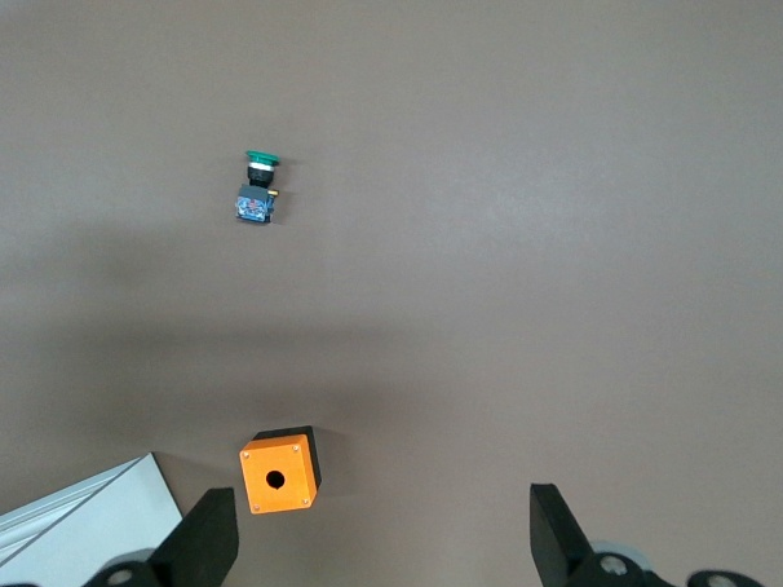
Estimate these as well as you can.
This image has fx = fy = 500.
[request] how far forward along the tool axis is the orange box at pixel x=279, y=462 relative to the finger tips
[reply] 395 millimetres
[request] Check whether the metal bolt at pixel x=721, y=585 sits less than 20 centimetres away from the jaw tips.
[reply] yep
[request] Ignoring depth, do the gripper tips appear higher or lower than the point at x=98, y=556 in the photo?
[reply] higher
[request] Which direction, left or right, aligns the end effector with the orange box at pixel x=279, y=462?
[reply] left
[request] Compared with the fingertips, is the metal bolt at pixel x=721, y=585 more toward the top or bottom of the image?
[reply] bottom
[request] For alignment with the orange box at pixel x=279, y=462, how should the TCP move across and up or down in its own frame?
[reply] left by 143 millimetres, down by 159 millimetres
